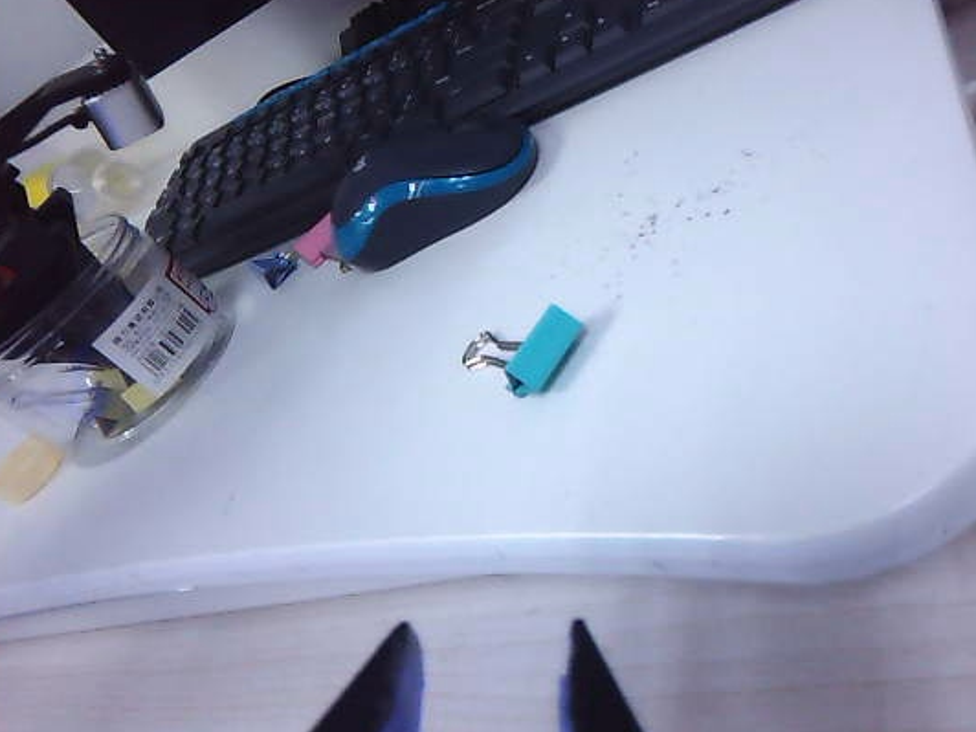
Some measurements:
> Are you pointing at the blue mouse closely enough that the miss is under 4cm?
No.
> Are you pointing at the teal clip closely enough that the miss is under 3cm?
No.
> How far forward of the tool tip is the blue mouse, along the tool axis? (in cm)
25.0cm.
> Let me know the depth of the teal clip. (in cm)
24.2cm.
